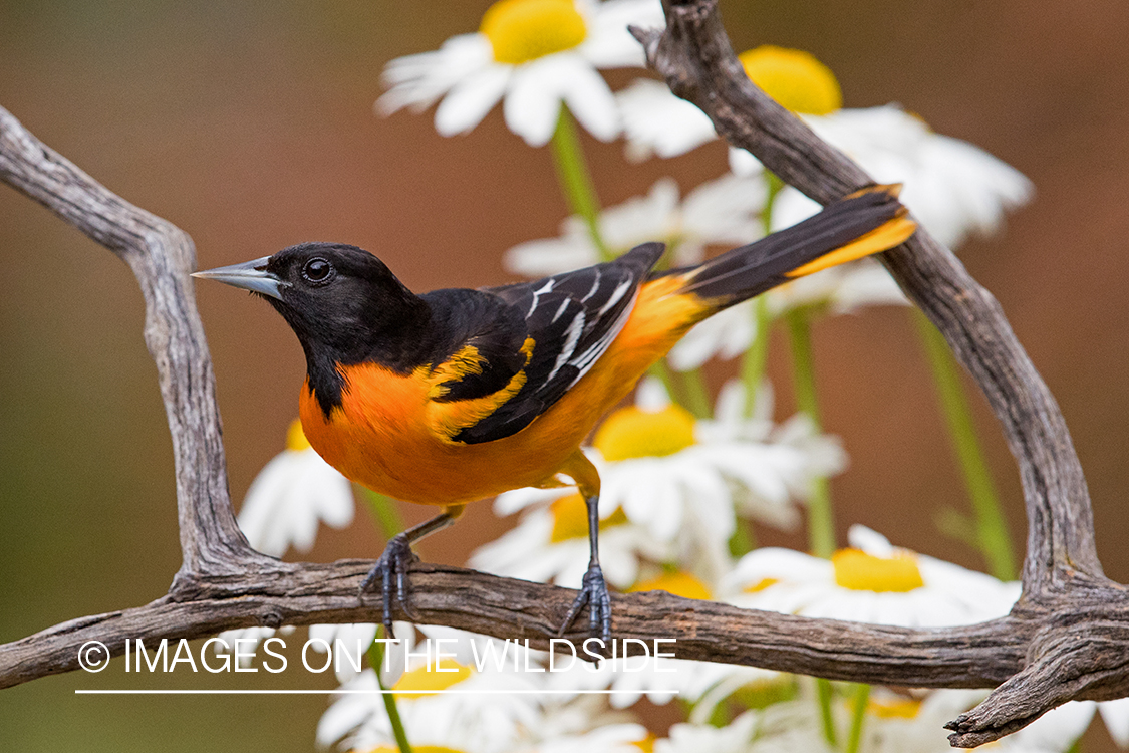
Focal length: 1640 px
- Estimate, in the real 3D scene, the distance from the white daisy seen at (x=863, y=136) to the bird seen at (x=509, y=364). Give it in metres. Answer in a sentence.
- The white daisy seen at (x=863, y=136) and the bird seen at (x=509, y=364) are 0.136m apart.
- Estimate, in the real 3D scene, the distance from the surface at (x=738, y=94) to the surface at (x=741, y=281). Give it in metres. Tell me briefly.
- The surface at (x=738, y=94) and the surface at (x=741, y=281) are 0.045m apart.
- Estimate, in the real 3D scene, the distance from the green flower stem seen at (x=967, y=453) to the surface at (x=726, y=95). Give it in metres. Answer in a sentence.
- The green flower stem seen at (x=967, y=453) and the surface at (x=726, y=95) are 0.119m apart.
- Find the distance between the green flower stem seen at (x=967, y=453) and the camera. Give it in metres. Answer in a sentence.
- From where the picture was taken, the green flower stem seen at (x=967, y=453) is about 0.432m away.
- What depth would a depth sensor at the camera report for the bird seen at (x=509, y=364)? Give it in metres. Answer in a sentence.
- The estimated depth of the bird seen at (x=509, y=364) from the camera is 0.359m.
